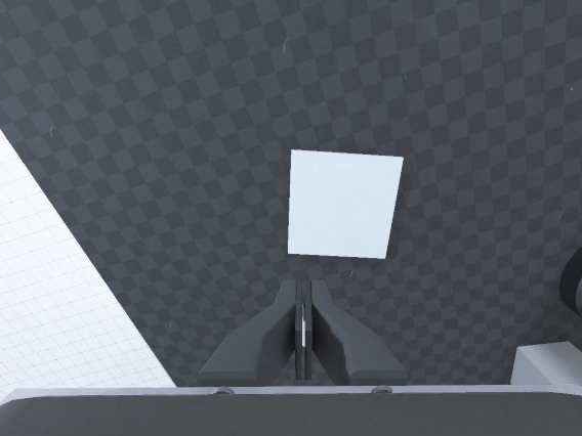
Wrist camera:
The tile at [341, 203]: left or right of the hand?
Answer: Right, no doubt.
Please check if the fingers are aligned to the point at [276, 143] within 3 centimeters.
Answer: No.
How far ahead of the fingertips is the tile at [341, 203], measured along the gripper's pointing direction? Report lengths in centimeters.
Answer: That'd be 11.7 centimeters.
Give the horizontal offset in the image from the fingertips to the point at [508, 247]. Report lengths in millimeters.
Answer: For the point at [508, 247]: 170 millimeters to the right.
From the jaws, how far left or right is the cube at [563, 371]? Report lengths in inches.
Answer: 8.8 inches to the right or so.
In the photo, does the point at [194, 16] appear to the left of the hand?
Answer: Yes.
